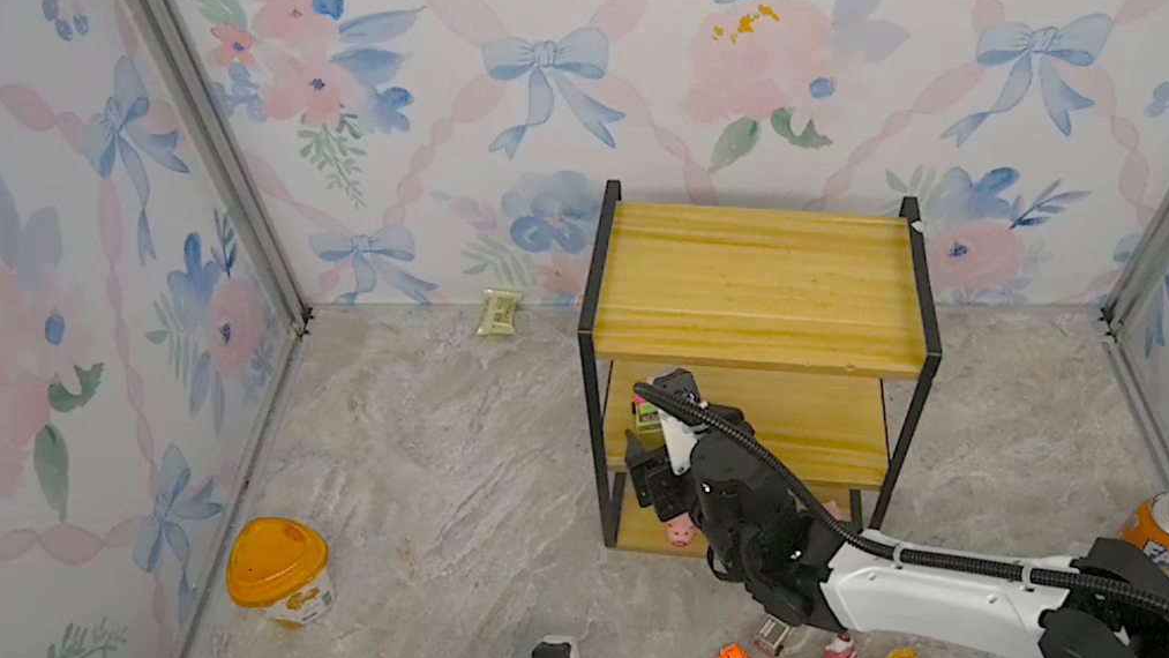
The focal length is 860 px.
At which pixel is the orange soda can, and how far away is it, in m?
(1166, 526), 0.883 m
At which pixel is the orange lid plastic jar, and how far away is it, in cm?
(277, 566), 85.4 cm
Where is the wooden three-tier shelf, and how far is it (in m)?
(823, 326), 0.746 m
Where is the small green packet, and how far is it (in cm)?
(497, 318), 119.9 cm
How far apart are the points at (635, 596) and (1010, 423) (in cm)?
53.4
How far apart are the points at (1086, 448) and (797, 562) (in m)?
0.599
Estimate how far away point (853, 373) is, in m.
0.712
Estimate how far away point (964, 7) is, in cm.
92.5
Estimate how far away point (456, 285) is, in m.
1.223
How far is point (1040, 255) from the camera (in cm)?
119.2
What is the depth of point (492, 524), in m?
1.012
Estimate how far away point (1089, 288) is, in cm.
123.1
